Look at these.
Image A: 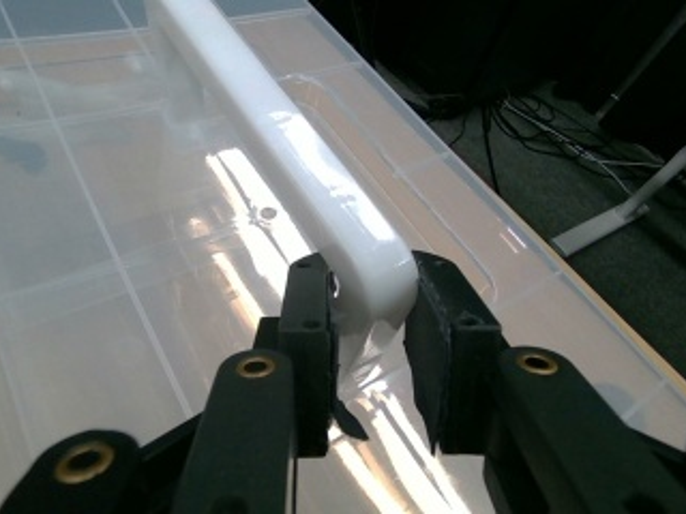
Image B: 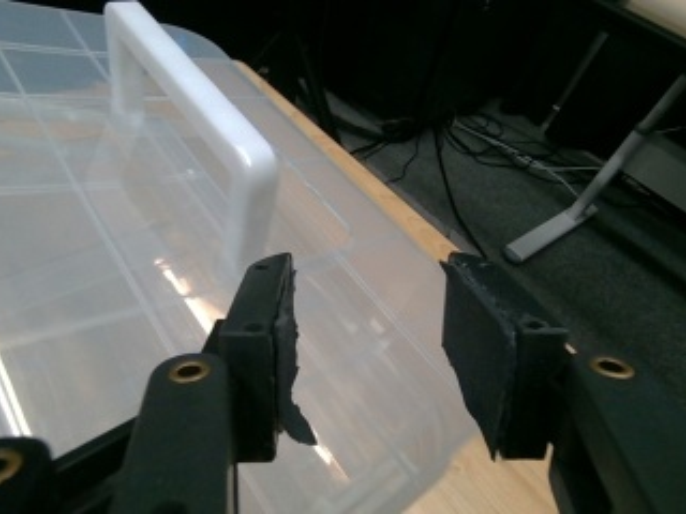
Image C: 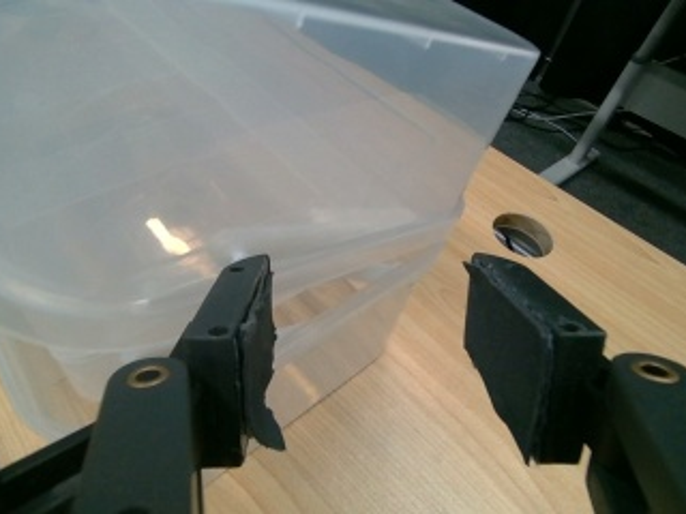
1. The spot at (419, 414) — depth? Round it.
1 ft
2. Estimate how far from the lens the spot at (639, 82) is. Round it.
5 ft
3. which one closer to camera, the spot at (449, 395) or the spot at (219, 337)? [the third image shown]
The spot at (219, 337)
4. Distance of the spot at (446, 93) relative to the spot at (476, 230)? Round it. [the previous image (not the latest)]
2 ft
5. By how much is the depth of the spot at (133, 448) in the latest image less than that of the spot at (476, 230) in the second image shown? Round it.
5 ft
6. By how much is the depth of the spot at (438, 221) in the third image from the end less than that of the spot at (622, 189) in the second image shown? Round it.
5 ft
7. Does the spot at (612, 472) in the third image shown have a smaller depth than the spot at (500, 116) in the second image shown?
Yes
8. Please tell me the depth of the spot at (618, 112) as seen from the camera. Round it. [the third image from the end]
6 ft
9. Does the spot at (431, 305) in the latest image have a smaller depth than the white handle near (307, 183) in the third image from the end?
No
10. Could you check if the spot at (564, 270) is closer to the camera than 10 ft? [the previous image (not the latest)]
Yes
